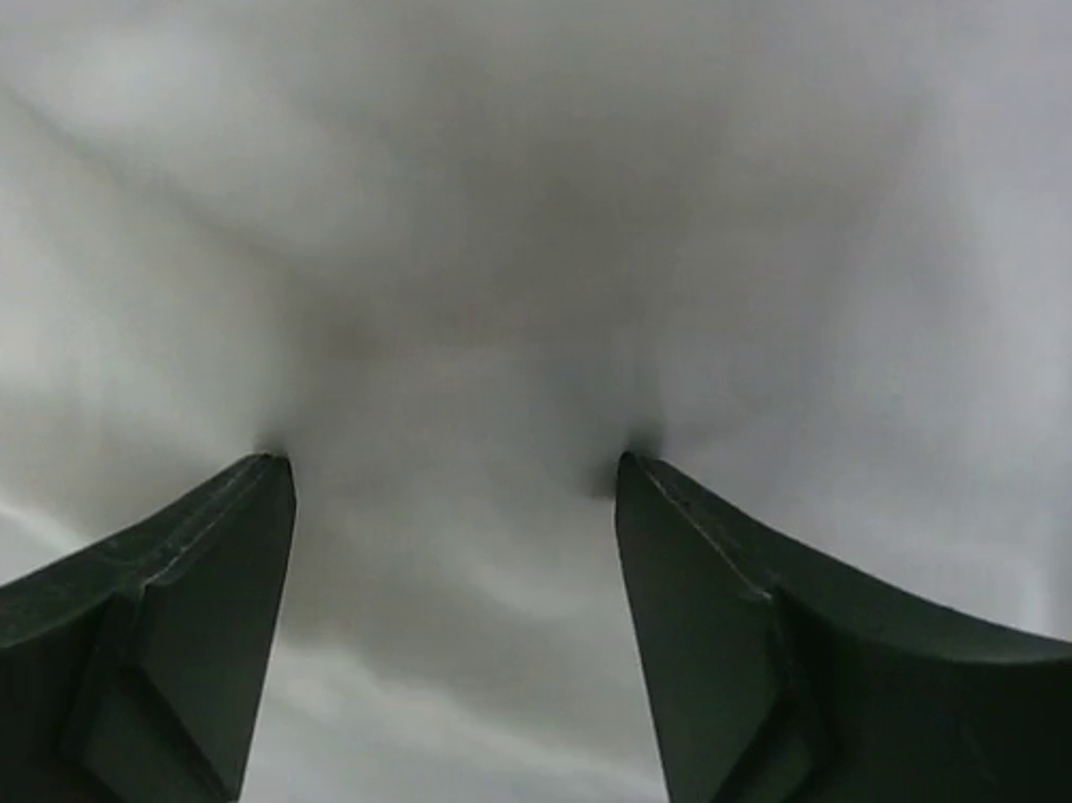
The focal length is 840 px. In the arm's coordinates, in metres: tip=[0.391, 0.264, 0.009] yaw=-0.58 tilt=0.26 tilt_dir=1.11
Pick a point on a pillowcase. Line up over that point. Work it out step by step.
Pillowcase: pixel (459, 126)
Spot straight below the gripper: (437, 462)
Error right in the image: about 0.004 m
Error up in the image: about 0.062 m
Image right, in the arm's axes = (cos(yaw), sin(yaw)) = (cos(-0.58), sin(-0.58)) = (0.836, -0.548)
Image up, in the arm's axes = (-sin(yaw), cos(yaw)) = (0.548, 0.836)
Move = error right * image right + error up * image up = 0.004 * (0.836, -0.548) + 0.062 * (0.548, 0.836) = (0.037, 0.050) m
Target = tip + move = (0.391, 0.264) + (0.037, 0.050) = (0.428, 0.314) m
Length of the move = sqrt(0.037^2 + 0.050^2) = 0.062 m
Lined up before moving (within 0.02 m)? 0.062 >= 0.02, so no
